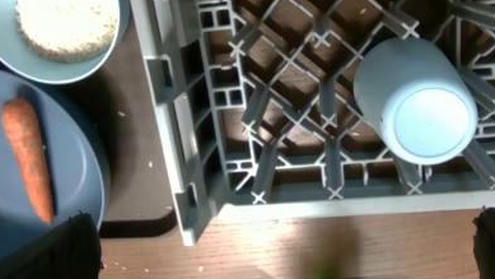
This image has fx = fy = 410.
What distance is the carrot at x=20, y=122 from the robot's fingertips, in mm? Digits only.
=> 351
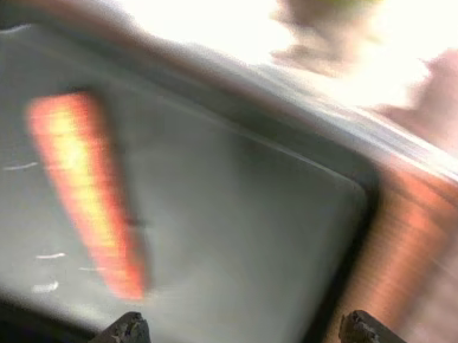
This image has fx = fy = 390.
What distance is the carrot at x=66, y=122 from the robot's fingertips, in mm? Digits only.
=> 170
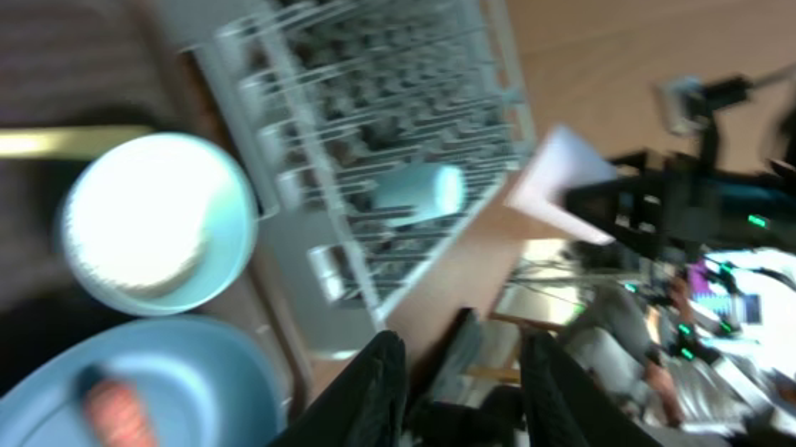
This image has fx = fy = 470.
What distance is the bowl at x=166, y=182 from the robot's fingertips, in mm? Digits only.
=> 332
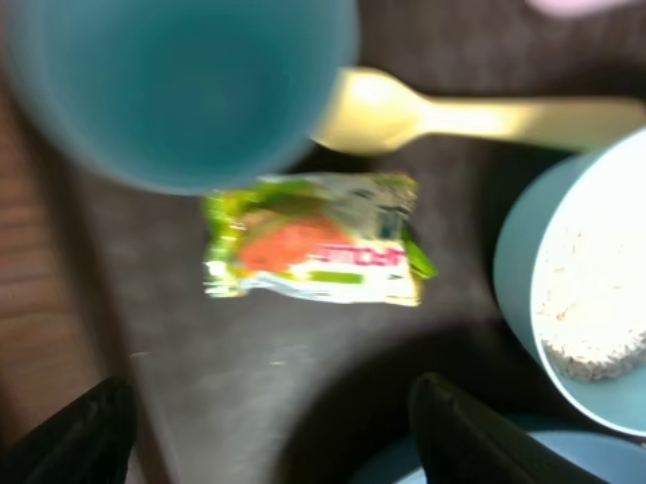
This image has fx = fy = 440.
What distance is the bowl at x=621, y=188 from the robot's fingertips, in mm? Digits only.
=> 182
